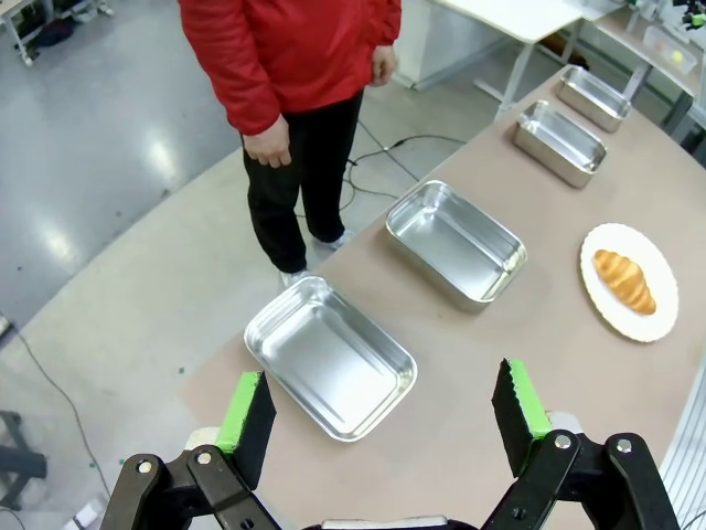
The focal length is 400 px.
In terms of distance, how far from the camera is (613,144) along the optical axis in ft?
2.456

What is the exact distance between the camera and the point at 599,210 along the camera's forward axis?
645 millimetres

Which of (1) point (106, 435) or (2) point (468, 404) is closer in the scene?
(2) point (468, 404)

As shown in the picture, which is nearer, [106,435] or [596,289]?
[596,289]

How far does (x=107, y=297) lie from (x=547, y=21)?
6.523ft

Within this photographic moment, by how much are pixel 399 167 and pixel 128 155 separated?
142.4 cm

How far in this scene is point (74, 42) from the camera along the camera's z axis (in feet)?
8.293

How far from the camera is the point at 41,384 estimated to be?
1256 mm

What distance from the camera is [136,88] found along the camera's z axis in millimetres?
2118

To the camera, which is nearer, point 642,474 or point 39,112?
point 642,474

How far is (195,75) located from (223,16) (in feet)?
6.646

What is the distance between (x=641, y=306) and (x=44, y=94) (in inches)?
138.28

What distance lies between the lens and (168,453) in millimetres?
1193

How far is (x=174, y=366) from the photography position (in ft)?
4.449

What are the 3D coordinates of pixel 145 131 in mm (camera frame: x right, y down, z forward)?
(-1157, -773, 1929)

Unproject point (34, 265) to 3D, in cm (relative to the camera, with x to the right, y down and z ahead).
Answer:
(-155.3, -2.7, 151.6)

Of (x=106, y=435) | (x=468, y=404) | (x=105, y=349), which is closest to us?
(x=468, y=404)

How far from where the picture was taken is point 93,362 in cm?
133.0

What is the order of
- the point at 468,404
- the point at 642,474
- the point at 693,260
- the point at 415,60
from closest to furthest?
the point at 642,474 → the point at 468,404 → the point at 693,260 → the point at 415,60

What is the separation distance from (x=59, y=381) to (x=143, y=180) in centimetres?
103.5

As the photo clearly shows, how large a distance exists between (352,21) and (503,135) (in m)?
0.359

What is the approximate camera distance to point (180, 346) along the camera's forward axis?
139.4 cm

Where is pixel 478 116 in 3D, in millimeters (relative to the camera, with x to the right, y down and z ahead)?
(699, -864, 2056)
